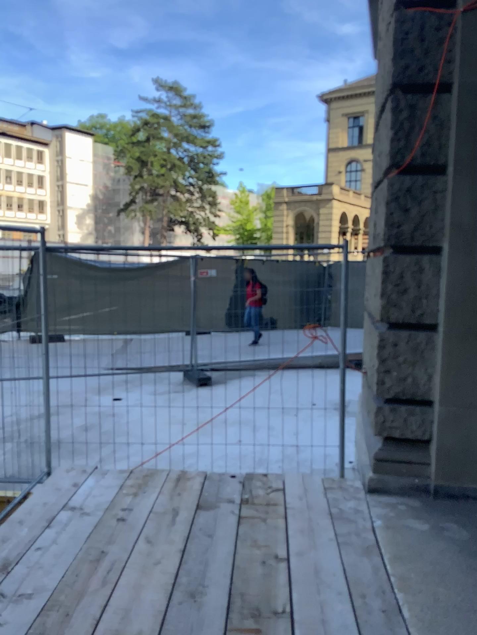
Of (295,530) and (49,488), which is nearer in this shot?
(295,530)

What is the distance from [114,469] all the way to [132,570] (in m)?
1.30

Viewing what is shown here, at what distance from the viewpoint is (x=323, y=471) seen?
455 centimetres

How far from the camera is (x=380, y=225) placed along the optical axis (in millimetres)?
3482

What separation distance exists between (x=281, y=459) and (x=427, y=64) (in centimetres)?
343

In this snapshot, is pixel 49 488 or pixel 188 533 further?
pixel 49 488

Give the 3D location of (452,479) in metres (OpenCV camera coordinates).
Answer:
(1.40, 1.10, 3.43)

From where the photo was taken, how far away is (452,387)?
330cm

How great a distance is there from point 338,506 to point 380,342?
1.10 m

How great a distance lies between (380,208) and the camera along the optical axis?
3.48 m

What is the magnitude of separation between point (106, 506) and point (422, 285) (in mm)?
2468

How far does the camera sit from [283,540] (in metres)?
2.94

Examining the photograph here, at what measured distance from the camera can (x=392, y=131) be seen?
3.42 meters

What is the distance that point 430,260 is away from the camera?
11.2 feet

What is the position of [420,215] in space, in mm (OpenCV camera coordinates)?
(1174, -611, 3383)

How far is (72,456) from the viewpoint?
410cm

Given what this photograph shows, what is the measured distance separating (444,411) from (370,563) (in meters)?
1.11

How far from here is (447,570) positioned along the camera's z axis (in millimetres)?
2658

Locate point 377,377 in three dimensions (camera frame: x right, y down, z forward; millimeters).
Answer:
(949, 451, 3559)

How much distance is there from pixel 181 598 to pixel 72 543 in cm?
79
